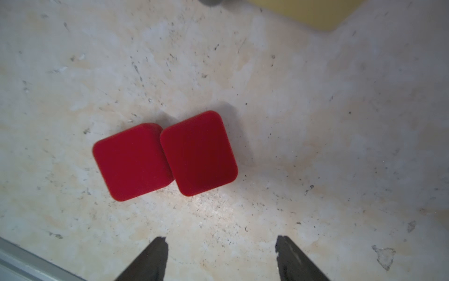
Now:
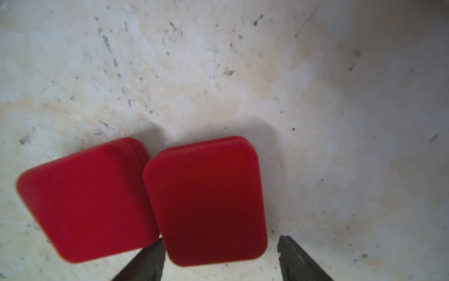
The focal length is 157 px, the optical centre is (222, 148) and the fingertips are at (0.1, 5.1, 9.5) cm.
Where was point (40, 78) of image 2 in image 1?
[98, 92]
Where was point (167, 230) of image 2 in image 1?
[176, 172]
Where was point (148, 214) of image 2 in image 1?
[163, 163]
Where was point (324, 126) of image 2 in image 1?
[264, 100]
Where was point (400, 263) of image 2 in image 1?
[337, 189]
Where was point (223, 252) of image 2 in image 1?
[211, 181]
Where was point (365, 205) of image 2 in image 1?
[302, 148]
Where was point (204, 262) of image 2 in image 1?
[201, 191]
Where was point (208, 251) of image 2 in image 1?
[201, 181]
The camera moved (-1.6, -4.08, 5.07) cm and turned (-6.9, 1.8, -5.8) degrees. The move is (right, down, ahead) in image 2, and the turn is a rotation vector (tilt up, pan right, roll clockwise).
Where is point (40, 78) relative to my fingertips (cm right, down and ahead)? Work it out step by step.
Same point in image 1: (98, 92)
Lens distortion: small
Corrected for the turn = (98, 92) rotated by (6.9, -1.8, 5.8) degrees = (90, 54)
Parallax in x = 90 − 40 = 50 px
Pixels from centre = 90 − 222 = -132 px
Depth = (focal length × move right − pixels from centre × move ahead) / parallax = (157 × (-1.6) − (-132) × 5.07) / 50 = (-251.2 − (-669.24)) / 50 = 418.04 / 50 = 8.4 cm
Right of the camera ≈ -9.7 cm
Down from the camera ≈ -3.5 cm
From the fingertips = (right, down, depth) − fingertips = (-9.7, -3.5, 8.4) − (0.1, 5.1, 9.5) = (-9.8, -8.6, -1.1) cm
Between the fingers? no
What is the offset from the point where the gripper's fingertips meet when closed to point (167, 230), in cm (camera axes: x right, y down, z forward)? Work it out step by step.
Same point in image 1: (176, 172)
Lens distortion: small
Corrected for the turn = (176, 172) rotated by (6.9, -1.8, 5.8) degrees = (170, 148)
Parallax in y = 148 − 230 = -82 px
Pixels from centre = 148 − 148 = 0 px
Depth = (focal length × move down − pixels from centre × move ahead) / parallax = (157 × (-4.08) − 0 × 5.07) / (-82) = (-640.56 − 0) / (-82) = -640.56 / (-82) = 7.8 cm
Right of the camera ≈ -2.7 cm
Down from the camera ≈ 3.8 cm
From the fingertips = (right, down, depth) − fingertips = (-2.7, 3.8, 7.8) − (0.1, 5.1, 9.5) = (-2.8, -1.3, -1.7) cm
Between the fingers? no
